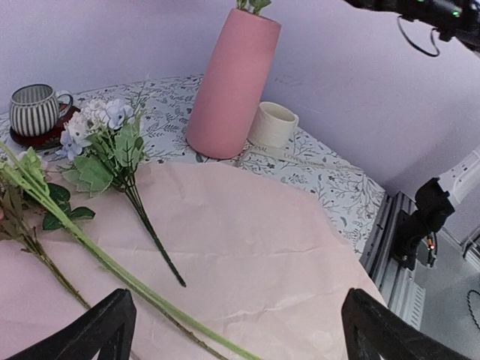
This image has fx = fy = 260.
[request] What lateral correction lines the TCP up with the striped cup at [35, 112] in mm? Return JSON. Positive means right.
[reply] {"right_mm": -340}
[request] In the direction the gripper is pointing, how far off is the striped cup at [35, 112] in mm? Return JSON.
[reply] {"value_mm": 278}
